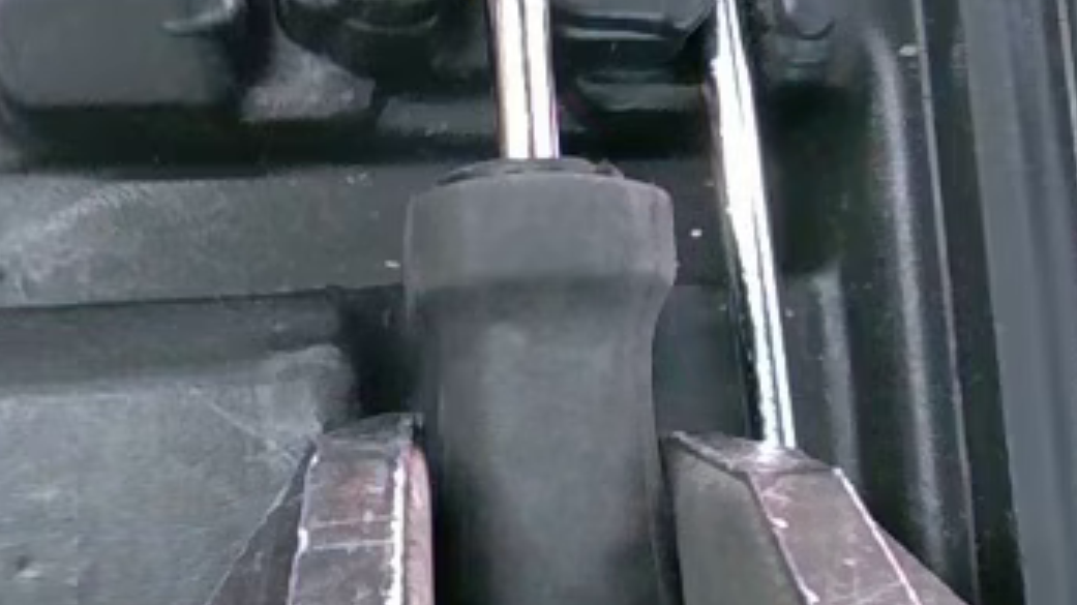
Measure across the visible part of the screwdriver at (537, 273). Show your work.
Actual size ≈ 2.0 cm
Edges: (406, 280), (676, 267)
Apparent size = √((676 - 406)² + (280 - 267)²) = 270 px
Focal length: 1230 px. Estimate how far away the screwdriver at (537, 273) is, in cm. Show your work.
Depth = focal length × actual size / apparent size = 1230 × 2.0 / 270 = 9.1 cm
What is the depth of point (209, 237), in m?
0.119
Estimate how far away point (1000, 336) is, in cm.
11.2
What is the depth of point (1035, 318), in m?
0.113
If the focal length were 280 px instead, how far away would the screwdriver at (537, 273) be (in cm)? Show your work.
Depth = focal length × actual size / apparent size = 280 × 2.0 / 270 = 2.1 cm
